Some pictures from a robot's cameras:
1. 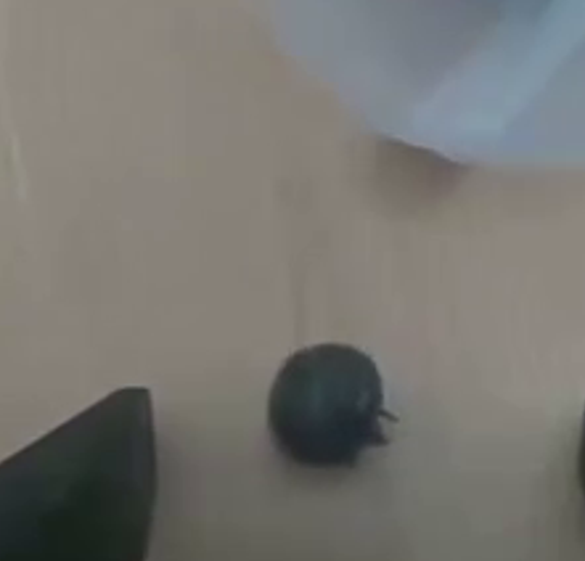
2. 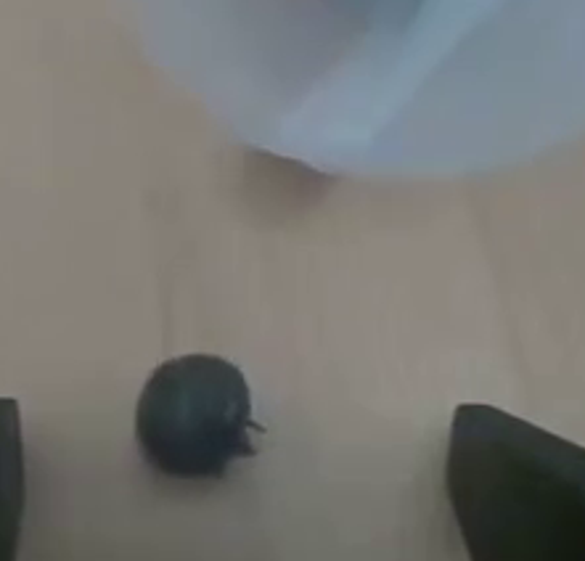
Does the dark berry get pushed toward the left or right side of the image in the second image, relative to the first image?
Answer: Left
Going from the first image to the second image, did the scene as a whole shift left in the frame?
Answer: Yes
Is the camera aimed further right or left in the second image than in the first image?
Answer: Right
